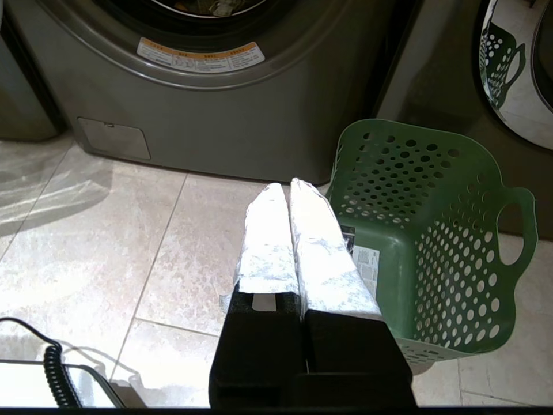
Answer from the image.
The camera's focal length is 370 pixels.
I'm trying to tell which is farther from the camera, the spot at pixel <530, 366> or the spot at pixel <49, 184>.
The spot at pixel <49, 184>
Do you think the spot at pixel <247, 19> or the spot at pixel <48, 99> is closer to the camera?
The spot at pixel <247, 19>
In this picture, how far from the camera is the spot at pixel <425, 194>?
80 centimeters
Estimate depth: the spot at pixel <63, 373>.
46 centimeters
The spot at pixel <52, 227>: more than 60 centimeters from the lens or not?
Yep
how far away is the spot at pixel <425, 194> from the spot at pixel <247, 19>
50 centimeters
